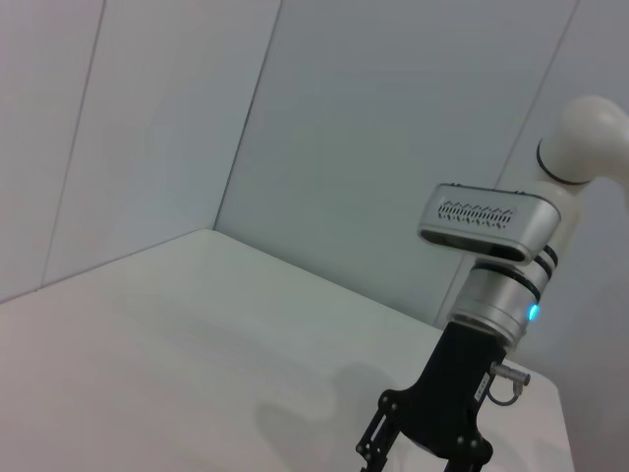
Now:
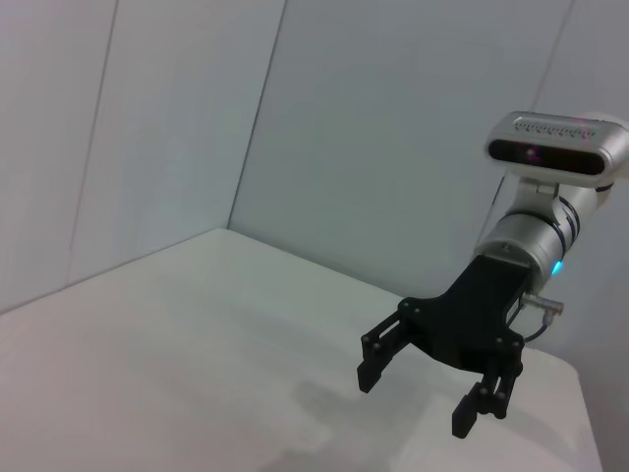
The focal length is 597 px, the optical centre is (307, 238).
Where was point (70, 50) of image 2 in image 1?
[53, 46]
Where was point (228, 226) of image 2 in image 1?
[214, 227]
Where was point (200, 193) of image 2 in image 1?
[186, 193]
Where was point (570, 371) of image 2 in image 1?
[552, 389]
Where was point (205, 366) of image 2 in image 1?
[181, 374]
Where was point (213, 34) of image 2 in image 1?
[206, 33]
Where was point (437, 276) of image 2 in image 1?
[423, 287]
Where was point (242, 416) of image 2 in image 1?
[215, 429]
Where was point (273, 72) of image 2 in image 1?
[267, 72]
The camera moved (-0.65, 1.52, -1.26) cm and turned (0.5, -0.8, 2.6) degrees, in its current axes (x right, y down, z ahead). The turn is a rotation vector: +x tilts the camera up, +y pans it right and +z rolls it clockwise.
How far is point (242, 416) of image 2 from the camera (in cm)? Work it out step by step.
Same point in image 1: (215, 429)
Lens distortion: small
Without the rotation = (215, 429) rotated by (-0.5, 0.8, -2.6) degrees = (232, 438)
Parallax in y = 438 - 416 = 22 px
Pixels from centre = 438 - 238 = 200 px
Depth = (focal length · move down - pixels from centre · move ahead) / parallax = (597 · 1.52 - 200 · (-1.26)) / 22 = (907.44 - (-252)) / 22 = 1159.44 / 22 = 52.7 cm
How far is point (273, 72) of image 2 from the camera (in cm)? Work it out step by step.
Same point in image 1: (267, 72)
Lens distortion: small
Without the rotation = (267, 72) rotated by (-0.5, 0.8, -2.6) degrees = (268, 80)
Parallax in y = 80 - 72 = 8 px, too small to triangulate
Depth ≈ 91.7 cm
